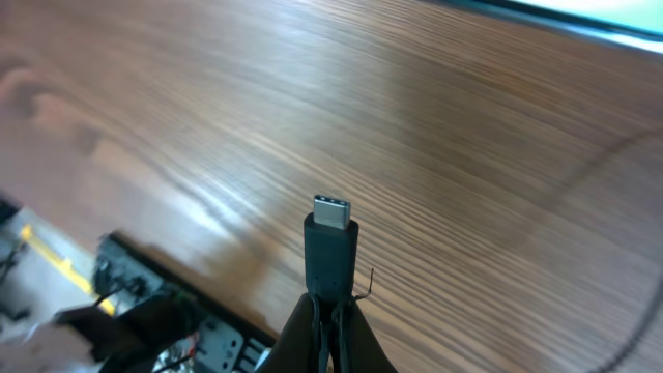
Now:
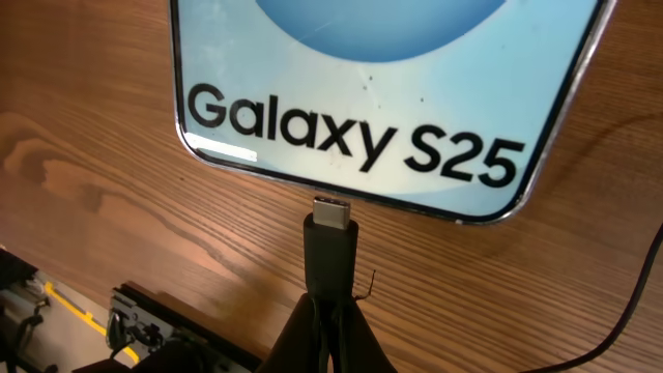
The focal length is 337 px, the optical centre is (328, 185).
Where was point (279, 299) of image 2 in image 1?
[274, 265]
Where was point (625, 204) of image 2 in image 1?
[644, 206]
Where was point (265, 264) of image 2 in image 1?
[264, 228]
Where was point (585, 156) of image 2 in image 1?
[613, 153]
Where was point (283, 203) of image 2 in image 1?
[291, 167]
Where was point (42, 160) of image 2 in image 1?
[36, 93]
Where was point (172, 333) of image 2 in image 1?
[160, 286]
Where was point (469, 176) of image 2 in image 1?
moved
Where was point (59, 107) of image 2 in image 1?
[57, 37]
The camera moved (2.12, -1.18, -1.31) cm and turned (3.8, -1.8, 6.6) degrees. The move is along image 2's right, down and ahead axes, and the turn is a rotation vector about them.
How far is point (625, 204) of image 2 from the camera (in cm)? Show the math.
In image 1: (644, 206)
Lens distortion: small
Without the rotation = (644, 206) rotated by (-3.8, 1.8, -6.6) degrees = (667, 191)
Parallax in x = 667 - 625 = 42 px
Pixels from centre = 667 - 328 = 339 px
Depth = (focal length × move right - pixels from centre × move ahead) / parallax = (337 × 2.12 - 339 × (-1.31)) / 42 = (714.44 - (-444.09)) / 42 = 1158.53 / 42 = 27.6 cm
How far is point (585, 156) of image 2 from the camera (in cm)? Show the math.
In image 1: (613, 153)
Lens distortion: small
Without the rotation = (613, 153) rotated by (-3.8, 1.8, -6.6) degrees = (625, 141)
Parallax in x = 625 - 585 = 40 px
Pixels from centre = 625 - 328 = 297 px
Depth = (focal length × move right - pixels from centre × move ahead) / parallax = (337 × 2.12 - 297 × (-1.31)) / 40 = (714.44 - (-389.07)) / 40 = 1103.51 / 40 = 27.6 cm
